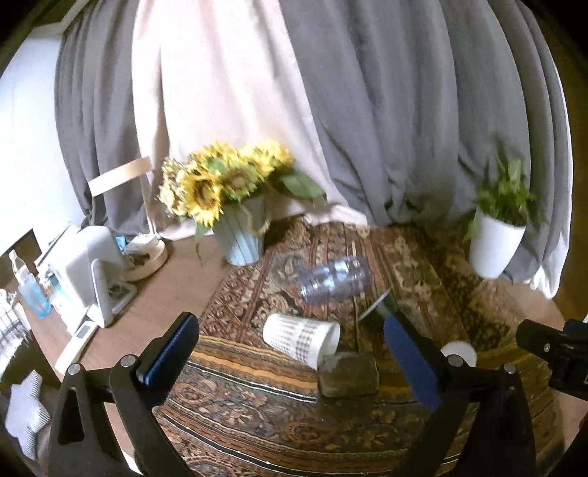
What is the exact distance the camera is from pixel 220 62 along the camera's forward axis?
380 mm

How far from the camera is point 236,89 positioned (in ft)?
1.40

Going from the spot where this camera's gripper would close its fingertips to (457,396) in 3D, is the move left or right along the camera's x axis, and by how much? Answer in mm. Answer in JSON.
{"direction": "right", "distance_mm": 54}

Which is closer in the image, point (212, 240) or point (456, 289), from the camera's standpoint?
point (456, 289)

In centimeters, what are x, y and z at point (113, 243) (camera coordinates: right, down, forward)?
(-37.3, -1.2, 36.5)

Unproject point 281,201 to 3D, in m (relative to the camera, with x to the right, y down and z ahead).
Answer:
(-0.025, -0.121, 0.564)

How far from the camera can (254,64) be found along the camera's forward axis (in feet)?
1.20

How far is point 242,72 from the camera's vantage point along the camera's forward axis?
393 mm

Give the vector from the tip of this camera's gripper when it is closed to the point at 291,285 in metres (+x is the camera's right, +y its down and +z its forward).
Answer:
(0.001, 0.038, 0.318)

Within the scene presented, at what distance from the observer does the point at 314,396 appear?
25.1 centimetres

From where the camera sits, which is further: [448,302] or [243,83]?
[243,83]

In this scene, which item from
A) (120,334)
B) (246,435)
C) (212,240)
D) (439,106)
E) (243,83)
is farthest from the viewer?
(212,240)

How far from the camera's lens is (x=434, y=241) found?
518mm

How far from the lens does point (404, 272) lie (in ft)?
1.47

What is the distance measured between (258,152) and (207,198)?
14.4 centimetres

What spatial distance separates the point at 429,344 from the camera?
7.5 cm

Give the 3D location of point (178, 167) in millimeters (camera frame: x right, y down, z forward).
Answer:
(-214, -156, 372)

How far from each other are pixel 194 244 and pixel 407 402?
64.2 cm

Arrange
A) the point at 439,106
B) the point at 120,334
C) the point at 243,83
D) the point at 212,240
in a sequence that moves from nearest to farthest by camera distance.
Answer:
the point at 439,106, the point at 120,334, the point at 243,83, the point at 212,240

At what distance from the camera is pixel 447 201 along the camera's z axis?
16.82 inches

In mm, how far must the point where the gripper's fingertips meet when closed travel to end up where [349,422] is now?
211

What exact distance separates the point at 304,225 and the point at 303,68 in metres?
0.42

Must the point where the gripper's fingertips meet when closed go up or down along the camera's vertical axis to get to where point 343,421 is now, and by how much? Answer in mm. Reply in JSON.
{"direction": "down", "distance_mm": 180}

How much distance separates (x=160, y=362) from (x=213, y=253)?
0.53m

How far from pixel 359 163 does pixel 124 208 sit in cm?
79.8

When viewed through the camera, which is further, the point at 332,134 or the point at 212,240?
the point at 212,240

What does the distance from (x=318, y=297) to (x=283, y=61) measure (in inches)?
21.04
